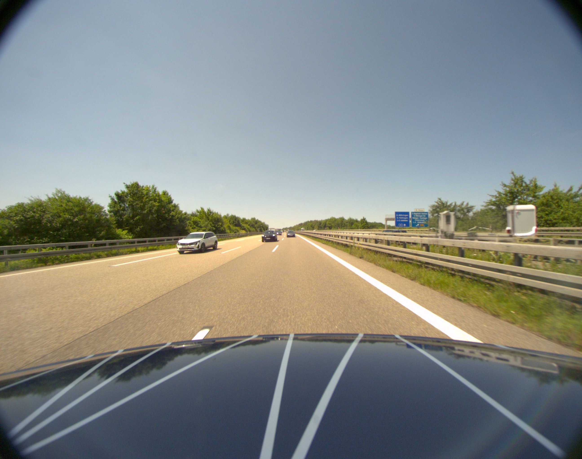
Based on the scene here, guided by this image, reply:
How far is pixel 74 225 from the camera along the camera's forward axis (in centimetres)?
1523

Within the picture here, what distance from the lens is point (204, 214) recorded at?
43.5m

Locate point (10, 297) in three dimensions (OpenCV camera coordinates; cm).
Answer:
(-808, 189, 586)

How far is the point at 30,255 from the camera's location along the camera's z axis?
41.5ft

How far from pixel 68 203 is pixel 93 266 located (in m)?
8.54

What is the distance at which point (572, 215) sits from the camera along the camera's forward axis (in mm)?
10566

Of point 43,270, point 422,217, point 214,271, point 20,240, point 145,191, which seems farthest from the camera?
point 422,217

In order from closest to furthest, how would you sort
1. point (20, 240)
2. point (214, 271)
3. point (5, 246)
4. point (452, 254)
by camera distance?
point (452, 254)
point (214, 271)
point (5, 246)
point (20, 240)

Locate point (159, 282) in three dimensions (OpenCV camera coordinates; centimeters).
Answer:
(-462, 176, 714)

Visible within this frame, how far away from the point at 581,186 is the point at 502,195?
19.5 feet

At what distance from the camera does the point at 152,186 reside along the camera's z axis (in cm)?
2601

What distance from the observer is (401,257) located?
7.44 m

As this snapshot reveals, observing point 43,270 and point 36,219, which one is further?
point 36,219

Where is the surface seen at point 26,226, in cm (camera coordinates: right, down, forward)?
(-1716, -37, 1322)

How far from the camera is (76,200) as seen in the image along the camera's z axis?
609 inches

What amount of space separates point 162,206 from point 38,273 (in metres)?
19.1

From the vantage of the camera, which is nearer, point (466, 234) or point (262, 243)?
point (466, 234)

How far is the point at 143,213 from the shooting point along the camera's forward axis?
73.0 ft

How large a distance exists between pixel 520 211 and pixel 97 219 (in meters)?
29.8

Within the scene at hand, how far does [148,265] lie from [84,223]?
9.53 metres

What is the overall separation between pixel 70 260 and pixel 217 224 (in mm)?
33840

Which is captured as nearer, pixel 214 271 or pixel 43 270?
pixel 214 271

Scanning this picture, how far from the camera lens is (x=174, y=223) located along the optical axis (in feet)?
88.9
